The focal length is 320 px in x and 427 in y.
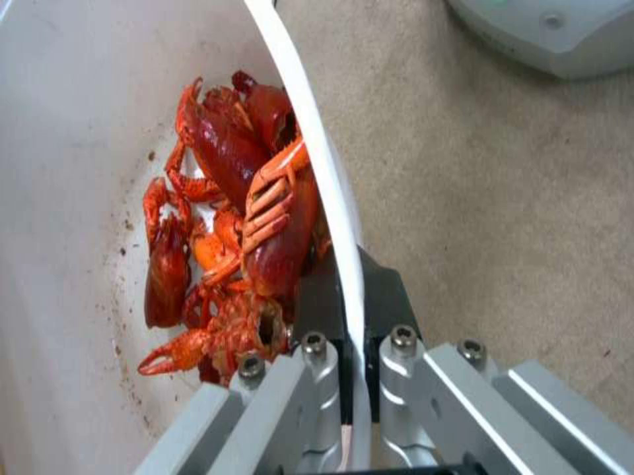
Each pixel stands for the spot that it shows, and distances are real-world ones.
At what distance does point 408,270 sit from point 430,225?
0.091 m

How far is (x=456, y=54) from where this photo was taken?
689mm

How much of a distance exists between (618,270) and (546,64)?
29.3 centimetres

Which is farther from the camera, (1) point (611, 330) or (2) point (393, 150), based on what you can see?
(2) point (393, 150)

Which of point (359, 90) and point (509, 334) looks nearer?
point (509, 334)

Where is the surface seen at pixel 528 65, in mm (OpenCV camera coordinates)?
(411, -252, 622)

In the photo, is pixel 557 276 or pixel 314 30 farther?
pixel 314 30

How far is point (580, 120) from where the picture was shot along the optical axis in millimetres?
580

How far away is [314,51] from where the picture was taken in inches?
34.92

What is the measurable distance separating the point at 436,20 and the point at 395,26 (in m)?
0.096

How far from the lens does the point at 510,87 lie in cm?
63.7

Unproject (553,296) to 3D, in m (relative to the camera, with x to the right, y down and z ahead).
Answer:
(0.439, 0.081, 0.595)

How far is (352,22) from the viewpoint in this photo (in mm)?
825

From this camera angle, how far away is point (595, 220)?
1.861 feet

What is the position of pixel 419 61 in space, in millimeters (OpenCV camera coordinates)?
(233, -302, 732)

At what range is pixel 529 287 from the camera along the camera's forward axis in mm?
614

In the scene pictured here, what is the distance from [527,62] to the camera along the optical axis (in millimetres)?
591

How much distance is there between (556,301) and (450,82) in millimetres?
387

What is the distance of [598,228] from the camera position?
1.852 ft

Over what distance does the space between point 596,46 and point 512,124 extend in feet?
0.528

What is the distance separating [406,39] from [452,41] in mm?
103
